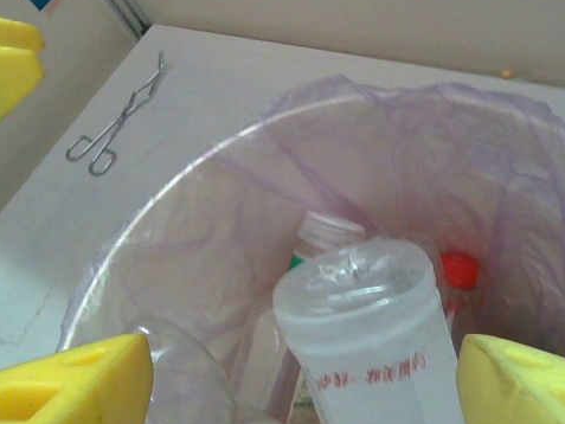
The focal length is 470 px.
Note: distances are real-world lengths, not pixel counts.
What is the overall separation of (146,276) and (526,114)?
0.654ft

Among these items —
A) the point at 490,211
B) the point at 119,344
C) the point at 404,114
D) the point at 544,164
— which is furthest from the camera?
the point at 490,211

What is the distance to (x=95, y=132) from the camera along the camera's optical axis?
2.483ft

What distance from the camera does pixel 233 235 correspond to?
28.6 cm

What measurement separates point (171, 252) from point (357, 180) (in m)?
0.11

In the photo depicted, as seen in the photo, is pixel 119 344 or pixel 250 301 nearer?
pixel 119 344

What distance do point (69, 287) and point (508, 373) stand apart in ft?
2.09

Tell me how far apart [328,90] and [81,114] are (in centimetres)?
67.6

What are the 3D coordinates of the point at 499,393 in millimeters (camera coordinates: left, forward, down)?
(-36, 76, 30)

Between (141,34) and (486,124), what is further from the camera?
(141,34)

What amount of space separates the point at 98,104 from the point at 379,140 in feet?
2.19

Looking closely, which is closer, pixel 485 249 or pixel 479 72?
pixel 485 249

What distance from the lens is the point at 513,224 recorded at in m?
0.25

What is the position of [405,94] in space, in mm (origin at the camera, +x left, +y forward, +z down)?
(-58, 216, -56)

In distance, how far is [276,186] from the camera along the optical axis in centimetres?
27.2

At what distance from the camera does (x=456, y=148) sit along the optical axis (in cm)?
23.2

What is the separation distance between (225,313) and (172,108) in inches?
19.19

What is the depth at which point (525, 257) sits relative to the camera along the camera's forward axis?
268mm

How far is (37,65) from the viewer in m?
0.23

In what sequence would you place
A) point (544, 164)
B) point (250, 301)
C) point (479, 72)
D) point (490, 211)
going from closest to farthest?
point (544, 164)
point (490, 211)
point (250, 301)
point (479, 72)

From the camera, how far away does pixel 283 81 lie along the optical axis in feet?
2.22

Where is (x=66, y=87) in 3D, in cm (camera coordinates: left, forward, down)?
(38.3, 82.8, -22.3)

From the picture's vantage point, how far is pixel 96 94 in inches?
31.71
